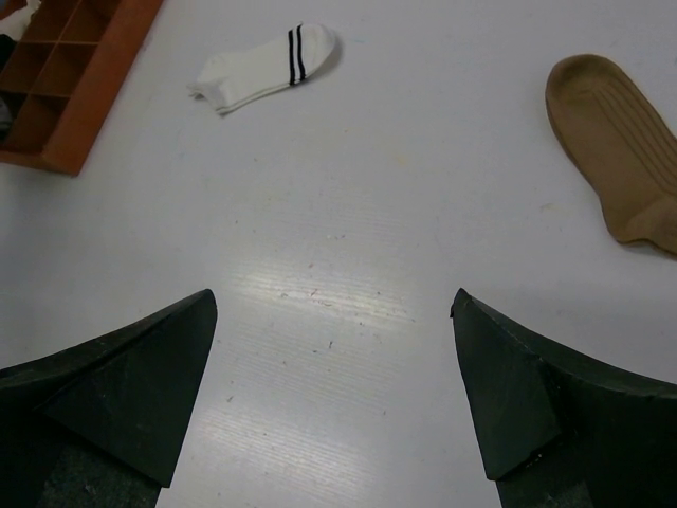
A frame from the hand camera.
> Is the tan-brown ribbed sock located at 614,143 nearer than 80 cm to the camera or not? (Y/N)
Y
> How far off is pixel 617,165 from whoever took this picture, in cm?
34.1 cm
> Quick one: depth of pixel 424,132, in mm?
414 mm
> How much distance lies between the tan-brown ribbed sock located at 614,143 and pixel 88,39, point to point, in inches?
27.5 in
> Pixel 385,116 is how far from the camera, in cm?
43.3 cm
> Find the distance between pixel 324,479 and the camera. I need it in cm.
33.8 cm
